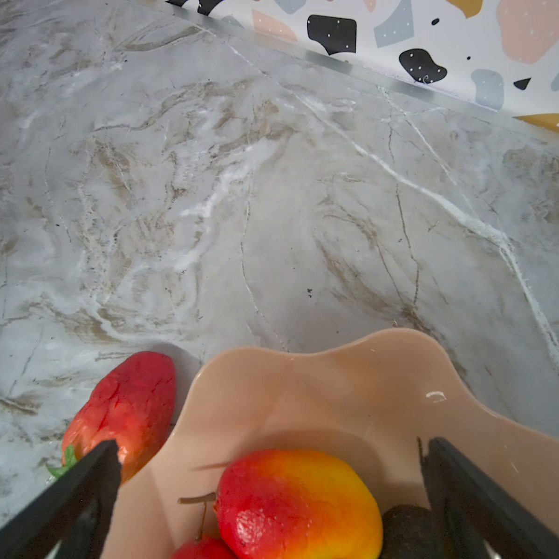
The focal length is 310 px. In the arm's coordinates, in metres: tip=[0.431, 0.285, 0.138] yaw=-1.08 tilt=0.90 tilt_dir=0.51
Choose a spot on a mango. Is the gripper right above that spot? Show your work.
Mango: at (296, 507)
Going straight down, the gripper lands at: (277, 448)
Error right in the image ~ 0.009 m
Error up in the image ~ -0.022 m
Image right, in the arm's axes = (cos(yaw), sin(yaw)) = (cos(-1.08), sin(-1.08)) = (0.471, -0.882)
Image up, in the arm's axes = (-sin(yaw), cos(yaw)) = (0.882, 0.471)
Move = error right * image right + error up * image up = 0.009 * (0.471, -0.882) + (-0.022) * (0.882, 0.471) = (-0.015, -0.018) m
Target = tip + move = (0.431, 0.285) + (-0.015, -0.018) = (0.416, 0.267) m
Distance to move = sqrt((-0.015)**2 + (-0.018)**2) = 0.023 m
Lined up (within 0.02 m)? 0.023 >= 0.02, so no
